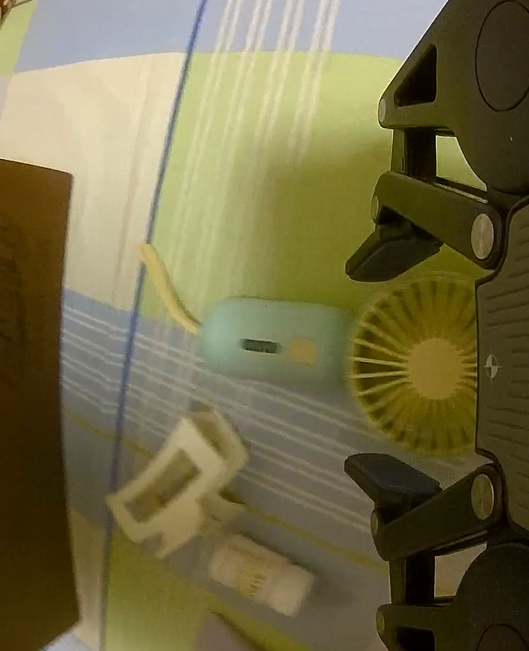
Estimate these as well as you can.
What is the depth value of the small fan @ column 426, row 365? Approximately 131 mm.
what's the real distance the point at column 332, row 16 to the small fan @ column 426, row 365 About 166 mm.
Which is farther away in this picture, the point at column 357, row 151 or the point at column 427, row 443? The point at column 357, row 151 is the farther one.
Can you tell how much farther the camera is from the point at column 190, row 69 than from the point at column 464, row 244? Just about 141 mm.
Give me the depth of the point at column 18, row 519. It's roughly 226 mm from the lens.
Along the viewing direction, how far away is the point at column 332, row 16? 173 mm.
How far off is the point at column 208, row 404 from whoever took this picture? I'd say 216 mm.
